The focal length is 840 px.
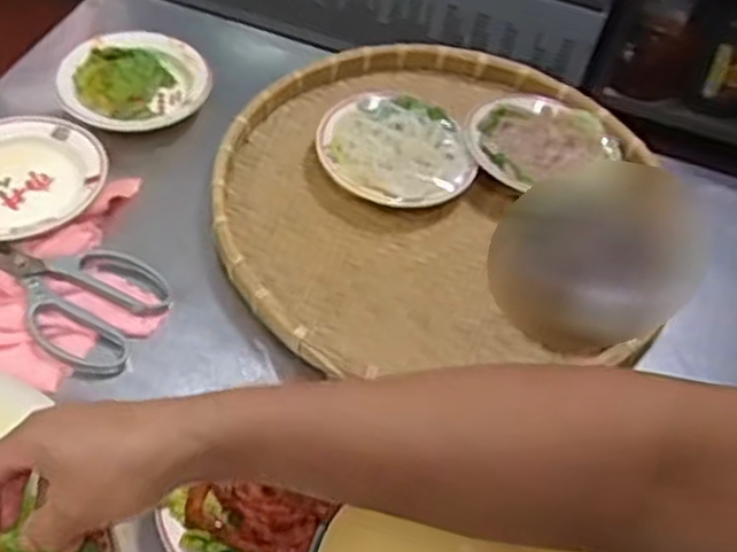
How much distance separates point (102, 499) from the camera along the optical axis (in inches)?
15.28

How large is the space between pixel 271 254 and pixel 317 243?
41mm

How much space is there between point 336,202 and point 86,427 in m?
0.395

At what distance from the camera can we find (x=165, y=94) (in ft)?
2.570

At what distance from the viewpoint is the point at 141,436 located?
1.270 feet

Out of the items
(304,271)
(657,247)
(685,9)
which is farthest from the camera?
(685,9)

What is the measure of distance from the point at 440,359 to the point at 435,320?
3.9 cm

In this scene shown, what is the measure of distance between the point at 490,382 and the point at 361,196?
376mm

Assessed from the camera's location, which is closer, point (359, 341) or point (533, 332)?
point (359, 341)

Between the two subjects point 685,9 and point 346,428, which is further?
point 685,9

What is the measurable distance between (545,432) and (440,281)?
35.9 cm

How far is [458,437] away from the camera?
14.76 inches

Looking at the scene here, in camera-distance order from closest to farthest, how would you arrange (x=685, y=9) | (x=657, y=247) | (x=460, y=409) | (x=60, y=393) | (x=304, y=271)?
(x=460, y=409) → (x=60, y=393) → (x=304, y=271) → (x=657, y=247) → (x=685, y=9)

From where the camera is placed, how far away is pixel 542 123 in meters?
0.813

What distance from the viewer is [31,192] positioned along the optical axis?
2.285 ft

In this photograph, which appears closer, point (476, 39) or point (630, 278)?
point (630, 278)

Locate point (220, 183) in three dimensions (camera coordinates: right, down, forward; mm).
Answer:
(-127, -80, 715)

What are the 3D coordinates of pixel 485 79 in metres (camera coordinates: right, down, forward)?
(0.122, -0.205, 0.874)

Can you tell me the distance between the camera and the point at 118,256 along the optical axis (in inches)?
26.57

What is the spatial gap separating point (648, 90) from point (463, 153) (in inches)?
49.74

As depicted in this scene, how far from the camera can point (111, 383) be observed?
0.632 metres

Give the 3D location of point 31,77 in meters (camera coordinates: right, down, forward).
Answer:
(-0.371, -0.219, 0.898)

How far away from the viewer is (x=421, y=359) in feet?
2.181
